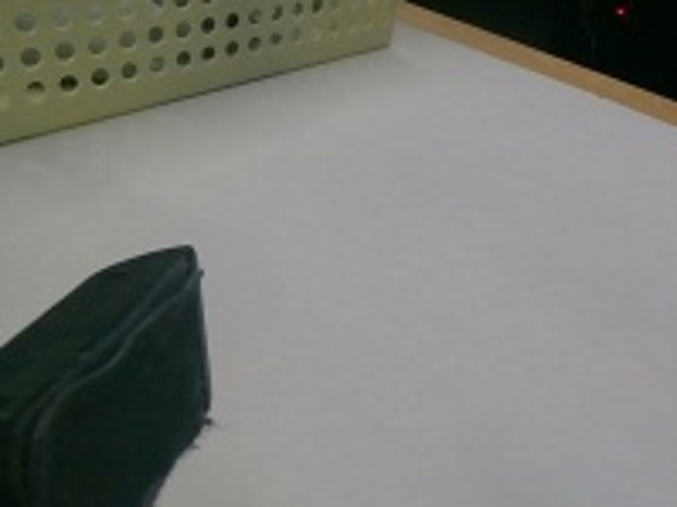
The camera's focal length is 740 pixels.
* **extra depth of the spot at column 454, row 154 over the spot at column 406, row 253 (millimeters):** 75
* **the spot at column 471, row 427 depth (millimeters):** 225
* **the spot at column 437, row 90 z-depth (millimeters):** 446
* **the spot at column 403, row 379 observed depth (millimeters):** 241
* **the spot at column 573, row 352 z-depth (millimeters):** 255
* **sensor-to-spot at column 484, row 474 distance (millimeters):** 210
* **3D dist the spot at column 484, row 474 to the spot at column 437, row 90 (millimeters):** 288
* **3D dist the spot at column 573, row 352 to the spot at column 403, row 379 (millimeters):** 64
